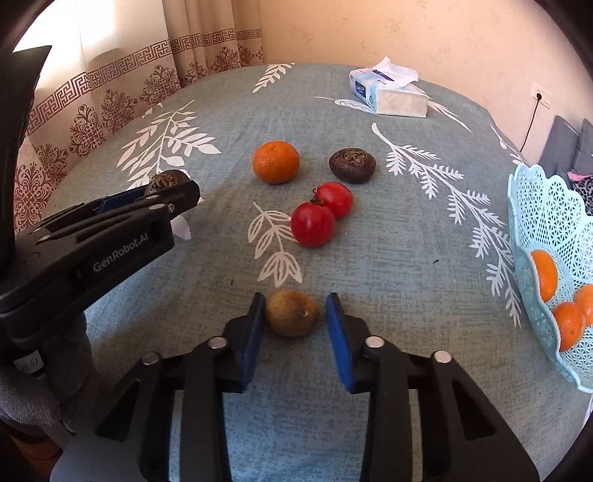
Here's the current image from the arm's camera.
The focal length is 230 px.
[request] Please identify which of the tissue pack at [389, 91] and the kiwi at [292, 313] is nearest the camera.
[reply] kiwi
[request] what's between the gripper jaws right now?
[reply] a round brown fruit
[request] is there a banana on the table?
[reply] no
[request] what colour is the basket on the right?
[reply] light blue
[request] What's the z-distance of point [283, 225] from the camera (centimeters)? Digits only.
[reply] 17
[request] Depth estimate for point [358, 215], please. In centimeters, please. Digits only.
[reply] 17
